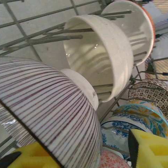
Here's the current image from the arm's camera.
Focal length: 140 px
Operator: What's the z-distance of the purple-striped bowl at (43, 105) from the camera (cm)? Round it.
Robot: 5
Operator: does the gripper need to shift left to line up with the orange-rimmed bowl at (138, 24)
(yes/no)
Robot: No
Operator: Which way should I jog the tool to line it up with the blue floral bowl at (138, 119), left or right?
Robot: right
